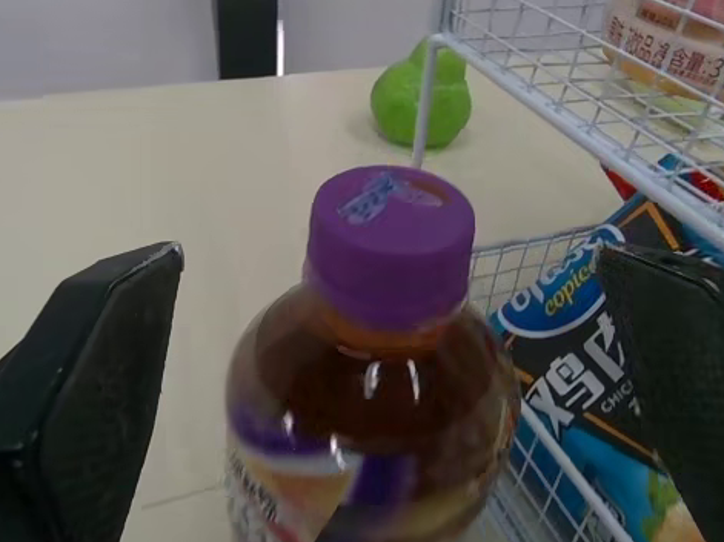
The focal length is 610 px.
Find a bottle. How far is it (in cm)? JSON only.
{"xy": [374, 390], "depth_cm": 10.7}
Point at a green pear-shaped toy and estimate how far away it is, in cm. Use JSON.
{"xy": [397, 86], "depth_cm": 44.5}
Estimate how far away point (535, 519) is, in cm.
20.9
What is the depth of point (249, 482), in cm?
11.8
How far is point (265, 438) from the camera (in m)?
0.112
